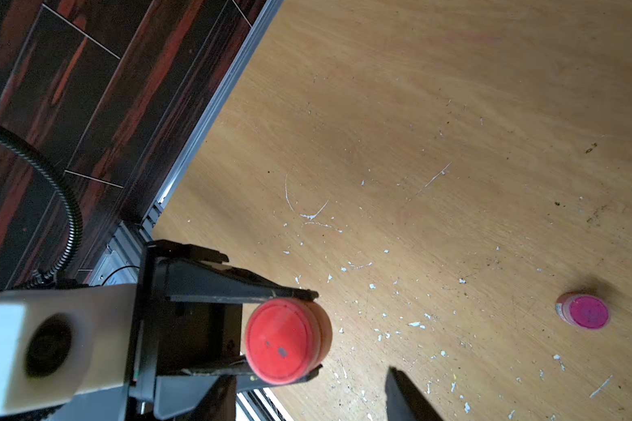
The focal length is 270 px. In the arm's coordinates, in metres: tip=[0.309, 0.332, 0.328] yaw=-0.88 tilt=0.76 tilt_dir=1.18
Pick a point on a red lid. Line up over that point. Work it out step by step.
Red lid: at (281, 331)
Spot straight below the gripper: (398, 315)
Offset right in the image ≈ -0.017 m
Offset up in the image ≈ 0.015 m, ignoring height (the point only appears below the landing spot because of the viewpoint)
Image right, in the arm's axes = (cos(yaw), sin(yaw)) = (cos(-0.88), sin(-0.88)) = (0.637, -0.771)
Image up, in the arm's axes = (-sin(yaw), cos(yaw)) = (0.771, 0.637)
Move = offset right × image right + offset up × image up = -0.017 × (0.637, -0.771) + 0.015 × (0.771, 0.637) = (0.001, 0.023) m
Target = tip + move = (0.309, 0.332) + (0.001, 0.023) = (0.310, 0.355) m
Distance to move = √(0.001² + 0.023²) = 0.023 m
Lined up already (within 0.02 m)? 0.023 ≥ 0.02, so no
